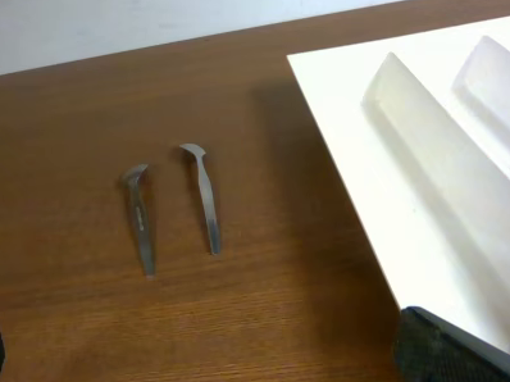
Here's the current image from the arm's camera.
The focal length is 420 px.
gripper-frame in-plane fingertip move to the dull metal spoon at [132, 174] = left: 6.2 cm / down: 8.6 cm
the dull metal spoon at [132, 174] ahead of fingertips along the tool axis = 27.0 cm
